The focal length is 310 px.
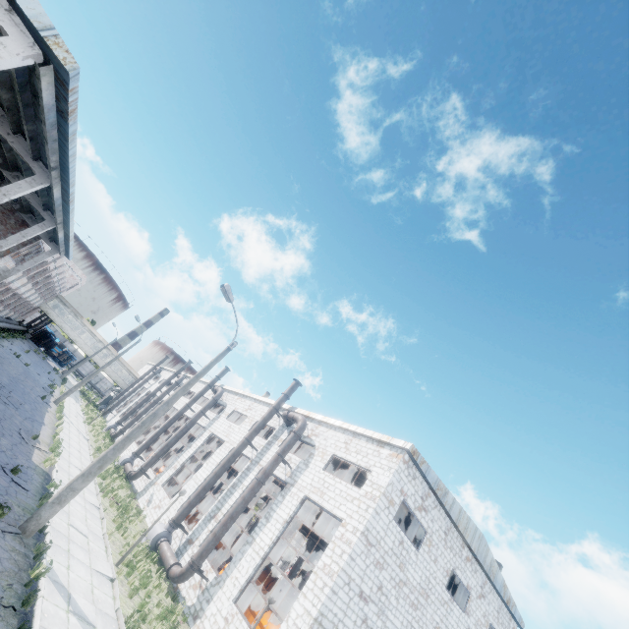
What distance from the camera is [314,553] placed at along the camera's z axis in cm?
3294

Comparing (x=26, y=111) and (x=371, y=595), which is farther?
(x=371, y=595)

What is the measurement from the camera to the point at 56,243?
2247 cm

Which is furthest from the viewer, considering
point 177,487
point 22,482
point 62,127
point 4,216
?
point 177,487

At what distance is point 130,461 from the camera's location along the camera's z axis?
28.4 m

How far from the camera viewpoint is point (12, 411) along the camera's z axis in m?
17.9

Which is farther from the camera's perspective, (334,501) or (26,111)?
(334,501)

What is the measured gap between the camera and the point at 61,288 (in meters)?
47.5

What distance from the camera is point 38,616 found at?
735 cm

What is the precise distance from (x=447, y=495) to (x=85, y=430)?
3161 centimetres

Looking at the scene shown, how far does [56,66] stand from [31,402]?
24768 millimetres

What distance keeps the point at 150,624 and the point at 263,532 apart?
5617 millimetres

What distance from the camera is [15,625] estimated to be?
6.86 metres

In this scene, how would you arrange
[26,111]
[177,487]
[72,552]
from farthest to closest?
[177,487] → [72,552] → [26,111]

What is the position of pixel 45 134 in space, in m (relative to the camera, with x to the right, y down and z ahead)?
(-7.79, -5.22, 9.11)

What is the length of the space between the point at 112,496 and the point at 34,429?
20.0 feet

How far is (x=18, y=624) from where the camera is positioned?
6.95m

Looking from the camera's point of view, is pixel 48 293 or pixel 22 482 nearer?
pixel 22 482

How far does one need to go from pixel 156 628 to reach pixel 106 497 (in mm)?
10492

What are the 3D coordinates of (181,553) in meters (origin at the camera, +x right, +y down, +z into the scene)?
(-7.40, 13.29, 17.47)

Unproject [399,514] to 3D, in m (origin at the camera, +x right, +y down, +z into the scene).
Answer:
(5.86, 13.78, 21.67)

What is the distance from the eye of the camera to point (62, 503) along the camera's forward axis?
1020cm

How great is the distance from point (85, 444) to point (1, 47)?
27536mm
